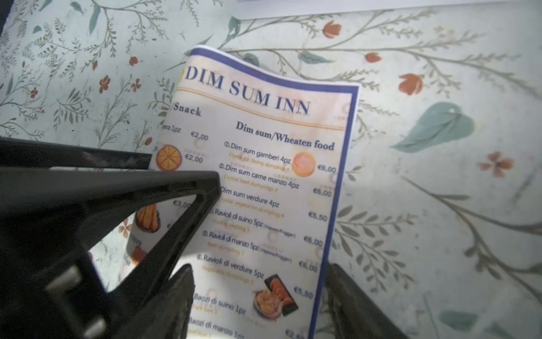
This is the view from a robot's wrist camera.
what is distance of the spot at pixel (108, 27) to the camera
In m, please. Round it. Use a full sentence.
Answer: The spot at pixel (108, 27) lies at roughly 0.21 metres from the camera.
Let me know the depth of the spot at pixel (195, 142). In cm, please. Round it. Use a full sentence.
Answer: The distance from the camera to the spot at pixel (195, 142) is 12 centimetres.
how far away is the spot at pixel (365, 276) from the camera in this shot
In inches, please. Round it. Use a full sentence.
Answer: From where the picture was taken, the spot at pixel (365, 276) is about 4 inches away.
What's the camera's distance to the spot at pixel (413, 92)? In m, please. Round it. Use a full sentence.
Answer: The distance from the camera to the spot at pixel (413, 92) is 0.10 metres.
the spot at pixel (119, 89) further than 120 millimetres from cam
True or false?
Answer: true
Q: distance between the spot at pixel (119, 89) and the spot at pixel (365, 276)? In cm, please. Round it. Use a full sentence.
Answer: The Euclidean distance from the spot at pixel (119, 89) to the spot at pixel (365, 276) measures 24 centimetres.
